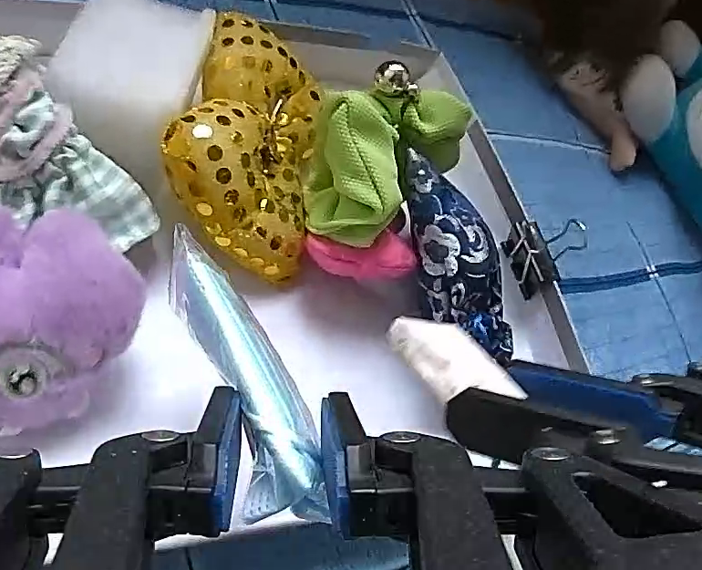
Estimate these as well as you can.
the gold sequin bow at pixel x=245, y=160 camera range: 25.1 centimeters.
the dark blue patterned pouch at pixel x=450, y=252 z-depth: 25.9 centimeters.
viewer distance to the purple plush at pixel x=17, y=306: 18.5 centimeters.
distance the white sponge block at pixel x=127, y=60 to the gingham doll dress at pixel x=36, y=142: 5.3 centimeters.
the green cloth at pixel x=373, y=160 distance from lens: 25.1 centimeters.
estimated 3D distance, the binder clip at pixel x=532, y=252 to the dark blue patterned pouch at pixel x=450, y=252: 7.7 centimeters.
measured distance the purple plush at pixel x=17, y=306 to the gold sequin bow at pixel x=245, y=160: 10.4 centimeters.
